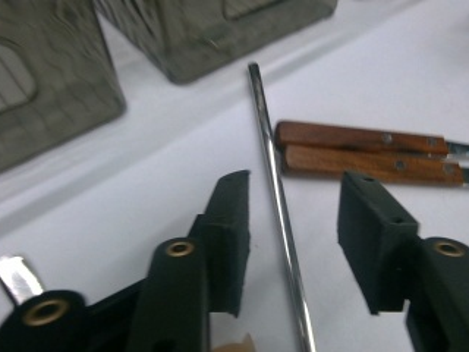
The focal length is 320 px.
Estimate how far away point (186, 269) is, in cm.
6.3
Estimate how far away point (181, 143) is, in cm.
17.3
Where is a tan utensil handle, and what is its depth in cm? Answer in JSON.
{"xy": [299, 134], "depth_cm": 17.2}
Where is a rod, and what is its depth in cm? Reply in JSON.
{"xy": [299, 304], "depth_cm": 13.5}
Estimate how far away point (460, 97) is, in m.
0.221
